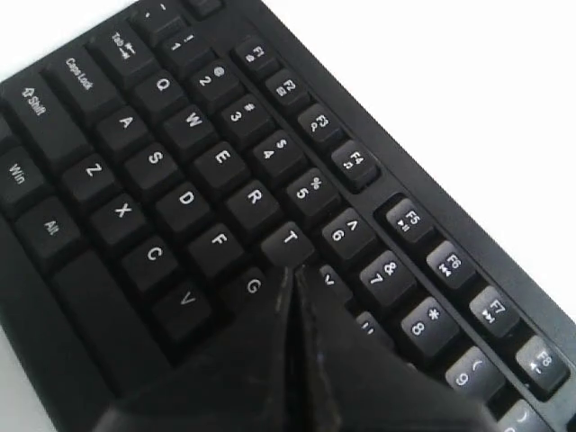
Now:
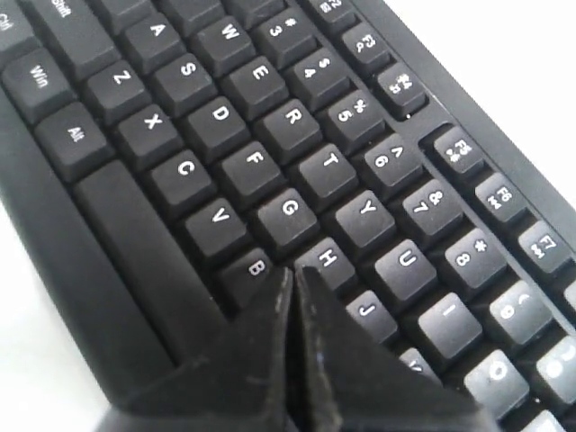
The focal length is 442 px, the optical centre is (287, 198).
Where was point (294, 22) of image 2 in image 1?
[253, 106]
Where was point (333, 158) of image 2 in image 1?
[292, 235]
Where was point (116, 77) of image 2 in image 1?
[88, 170]
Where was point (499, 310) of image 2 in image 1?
[455, 378]
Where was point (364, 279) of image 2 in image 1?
hidden
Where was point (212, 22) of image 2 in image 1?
[177, 112]
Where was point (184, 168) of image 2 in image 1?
[153, 254]
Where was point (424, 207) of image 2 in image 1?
[379, 278]
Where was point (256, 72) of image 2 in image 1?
[219, 156]
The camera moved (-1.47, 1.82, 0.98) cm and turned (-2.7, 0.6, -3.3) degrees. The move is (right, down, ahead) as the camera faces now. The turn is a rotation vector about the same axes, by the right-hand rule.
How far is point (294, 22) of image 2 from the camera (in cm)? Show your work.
In image 1: (253, 106)
Lens distortion: small
Without the rotation = (253, 106) rotated by (2.7, -0.6, 3.3) degrees = (254, 82)
Disparity in y = 82 - 22 = 60 px
Pixels from centre = 82 - 198 = -116 px
Depth = (focal length · move down - pixels from centre · move ahead) / disparity = (442 · 1.82 - (-116) · 0.98) / 60 = (804.44 - (-113.68)) / 60 = 918.12 / 60 = 15.3 cm
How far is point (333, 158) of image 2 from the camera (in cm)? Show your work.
In image 1: (292, 235)
Lens distortion: small
Without the rotation = (292, 235) rotated by (2.7, -0.6, 3.3) degrees = (286, 214)
Disparity in y = 214 - 158 = 56 px
Pixels from centre = 214 - 198 = 16 px
Depth = (focal length · move down - pixels from centre · move ahead) / disparity = (442 · 1.82 - 16 · 0.98) / 56 = (804.44 - 15.68) / 56 = 788.76 / 56 = 14.1 cm
